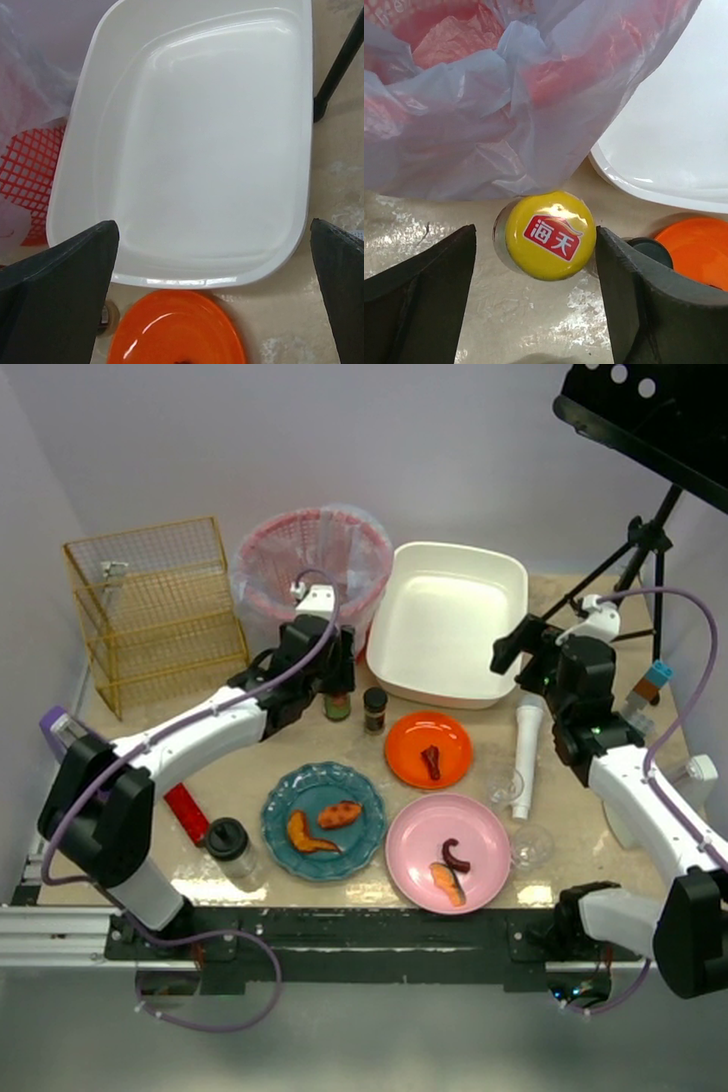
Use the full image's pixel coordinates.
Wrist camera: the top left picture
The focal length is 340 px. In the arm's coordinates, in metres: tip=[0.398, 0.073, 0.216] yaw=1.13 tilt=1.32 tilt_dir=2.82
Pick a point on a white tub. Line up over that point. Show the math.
White tub: at (200, 138)
Going straight down, the gripper lands at: (303, 285)
Error right in the image ≈ -0.102 m
Error up in the image ≈ 0.175 m
Image right, in the arm's axes = (cos(yaw), sin(yaw)) = (cos(1.13), sin(1.13)) = (0.427, 0.904)
Image up, in the arm's axes = (-sin(yaw), cos(yaw)) = (-0.904, 0.427)
Move = error right × image right + error up × image up = -0.102 × (0.427, 0.904) + 0.175 × (-0.904, 0.427) = (-0.202, -0.017) m
Target = tip + move = (0.398, 0.073) + (-0.202, -0.017) = (0.196, 0.056) m
Distance to move = √((-0.202)² + (-0.017)²) = 0.203 m
Lined up already (within 0.02 m)? 0.203 ≥ 0.02, so no
